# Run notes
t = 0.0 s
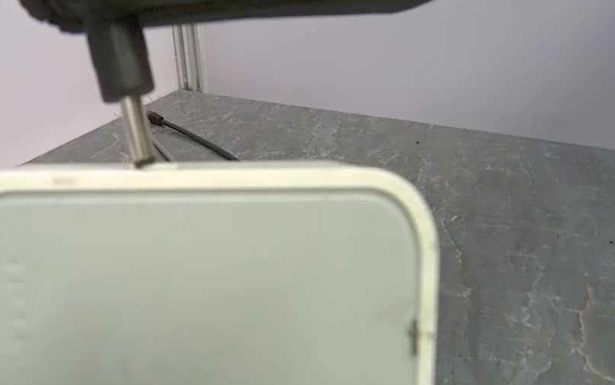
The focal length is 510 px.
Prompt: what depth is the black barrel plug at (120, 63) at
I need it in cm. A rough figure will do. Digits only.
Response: 7

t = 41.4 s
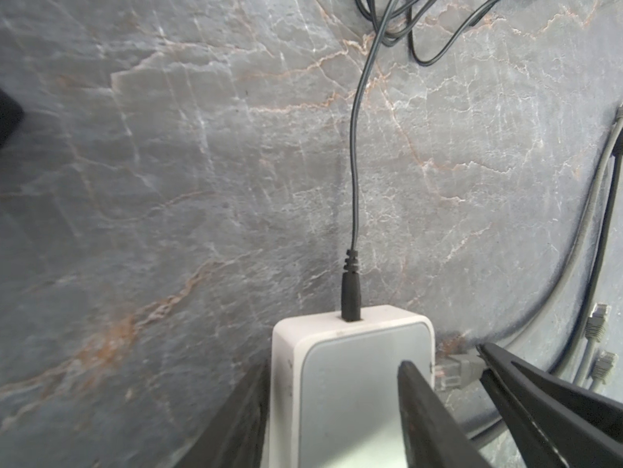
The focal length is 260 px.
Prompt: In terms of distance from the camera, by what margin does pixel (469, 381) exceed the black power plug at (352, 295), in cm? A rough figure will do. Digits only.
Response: 3

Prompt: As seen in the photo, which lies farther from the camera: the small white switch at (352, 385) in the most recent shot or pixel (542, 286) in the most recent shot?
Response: pixel (542, 286) in the most recent shot

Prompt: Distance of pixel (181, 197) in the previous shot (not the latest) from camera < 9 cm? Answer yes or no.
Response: Yes.

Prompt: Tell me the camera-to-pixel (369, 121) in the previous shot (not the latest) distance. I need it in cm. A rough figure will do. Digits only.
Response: 65

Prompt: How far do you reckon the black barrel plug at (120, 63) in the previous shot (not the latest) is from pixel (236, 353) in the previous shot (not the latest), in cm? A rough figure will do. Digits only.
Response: 4

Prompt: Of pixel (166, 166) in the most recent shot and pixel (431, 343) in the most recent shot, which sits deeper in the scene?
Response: pixel (431, 343) in the most recent shot

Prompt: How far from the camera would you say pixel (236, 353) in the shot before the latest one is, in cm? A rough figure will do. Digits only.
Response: 7

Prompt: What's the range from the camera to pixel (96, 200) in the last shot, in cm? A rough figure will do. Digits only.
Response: 8

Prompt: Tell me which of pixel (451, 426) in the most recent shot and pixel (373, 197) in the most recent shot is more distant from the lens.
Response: pixel (373, 197) in the most recent shot

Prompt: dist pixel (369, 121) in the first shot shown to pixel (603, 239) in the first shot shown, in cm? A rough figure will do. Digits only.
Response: 28

